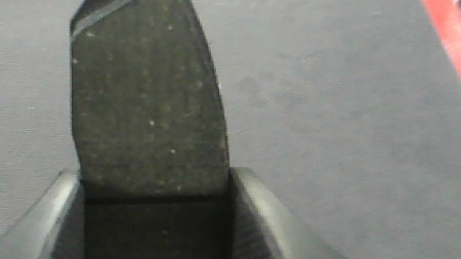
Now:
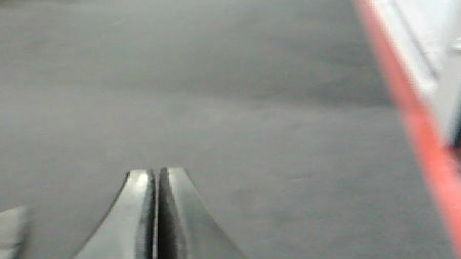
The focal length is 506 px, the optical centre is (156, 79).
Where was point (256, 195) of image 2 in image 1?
[265, 81]
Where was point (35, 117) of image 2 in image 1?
[27, 31]
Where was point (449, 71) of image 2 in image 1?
out of view
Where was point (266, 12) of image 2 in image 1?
out of view
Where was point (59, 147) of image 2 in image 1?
[58, 59]
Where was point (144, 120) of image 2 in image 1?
hidden
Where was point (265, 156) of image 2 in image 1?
[271, 40]
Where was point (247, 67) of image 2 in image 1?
out of view
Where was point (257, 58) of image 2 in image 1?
out of view
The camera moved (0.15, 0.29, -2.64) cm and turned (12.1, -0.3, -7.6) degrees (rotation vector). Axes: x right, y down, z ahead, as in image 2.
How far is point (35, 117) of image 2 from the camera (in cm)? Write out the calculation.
Match in image 1: (27, 31)
Lens distortion: small
With the camera's turn undone = (27, 31) rotated by (-12.1, 0.3, 7.6) degrees = (30, 121)
Parallax in x = 30 - 35 = -5 px, too small to triangulate
Estimated depth ≈ 64.3 cm
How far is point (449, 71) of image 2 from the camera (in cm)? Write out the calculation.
Match in image 1: out of view, so can't triangulate
Estimated depth ≈ 64.4 cm
